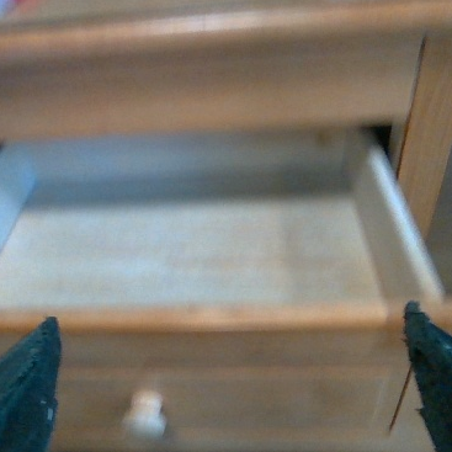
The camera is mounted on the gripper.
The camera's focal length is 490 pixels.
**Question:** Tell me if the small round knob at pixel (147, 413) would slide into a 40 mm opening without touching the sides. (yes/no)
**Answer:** Yes

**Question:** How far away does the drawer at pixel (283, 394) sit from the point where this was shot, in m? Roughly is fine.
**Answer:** About 0.27 m.

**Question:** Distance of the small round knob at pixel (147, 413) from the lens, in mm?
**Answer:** Around 283 mm.

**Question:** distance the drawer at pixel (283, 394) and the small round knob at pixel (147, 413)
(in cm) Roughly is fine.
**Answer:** Looks like 8 cm.

